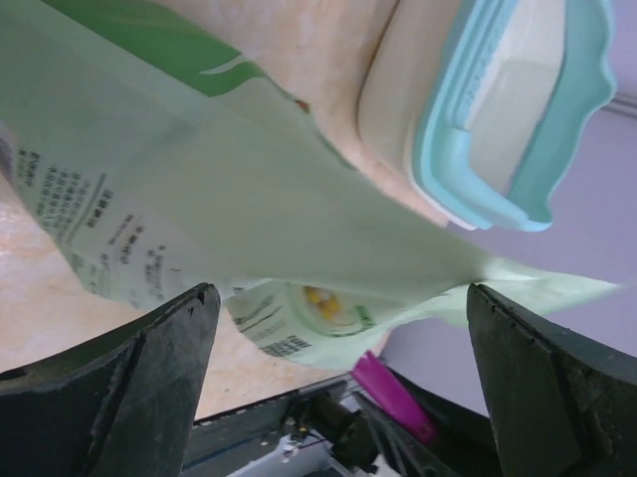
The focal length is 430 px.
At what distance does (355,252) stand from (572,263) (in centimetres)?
86.8

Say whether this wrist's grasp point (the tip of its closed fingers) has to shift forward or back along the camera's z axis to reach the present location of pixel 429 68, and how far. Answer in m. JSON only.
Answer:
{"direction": "forward", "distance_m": 0.225}

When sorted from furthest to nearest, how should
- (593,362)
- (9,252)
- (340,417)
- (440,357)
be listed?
(440,357), (340,417), (9,252), (593,362)

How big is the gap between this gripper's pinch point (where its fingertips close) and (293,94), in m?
0.273

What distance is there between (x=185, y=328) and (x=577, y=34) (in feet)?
2.303

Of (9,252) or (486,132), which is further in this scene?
(486,132)

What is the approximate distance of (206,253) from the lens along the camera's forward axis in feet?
0.533

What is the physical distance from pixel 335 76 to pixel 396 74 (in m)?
0.058

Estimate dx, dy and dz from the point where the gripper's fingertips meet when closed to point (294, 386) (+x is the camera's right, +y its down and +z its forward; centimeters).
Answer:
(-4.5, 21.0, 51.9)

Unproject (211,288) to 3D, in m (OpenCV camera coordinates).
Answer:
(-0.035, 0.016, 0.143)

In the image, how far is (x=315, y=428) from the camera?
28.78 inches

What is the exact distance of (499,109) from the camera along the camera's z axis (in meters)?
0.752

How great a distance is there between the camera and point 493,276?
0.140 m

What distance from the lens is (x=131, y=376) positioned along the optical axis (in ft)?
0.296

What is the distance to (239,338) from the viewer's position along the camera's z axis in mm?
488

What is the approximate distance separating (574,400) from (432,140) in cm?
34.0

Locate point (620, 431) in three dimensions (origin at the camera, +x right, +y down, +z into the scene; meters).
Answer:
(0.047, 0.030, 0.064)

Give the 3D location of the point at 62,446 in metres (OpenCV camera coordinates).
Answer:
(-0.040, 0.033, 0.069)

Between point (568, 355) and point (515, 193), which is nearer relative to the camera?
point (568, 355)

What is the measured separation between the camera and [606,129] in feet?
2.779

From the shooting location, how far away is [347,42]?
40.3cm

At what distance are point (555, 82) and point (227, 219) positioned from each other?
0.755m

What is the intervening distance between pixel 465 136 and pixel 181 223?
301 millimetres

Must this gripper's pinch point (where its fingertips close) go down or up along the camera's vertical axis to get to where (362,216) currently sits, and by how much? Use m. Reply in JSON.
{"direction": "up", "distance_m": 0.027}

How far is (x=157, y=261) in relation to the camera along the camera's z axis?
173mm

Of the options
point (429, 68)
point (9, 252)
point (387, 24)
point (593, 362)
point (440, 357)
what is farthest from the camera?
point (440, 357)

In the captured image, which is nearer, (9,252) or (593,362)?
(593,362)
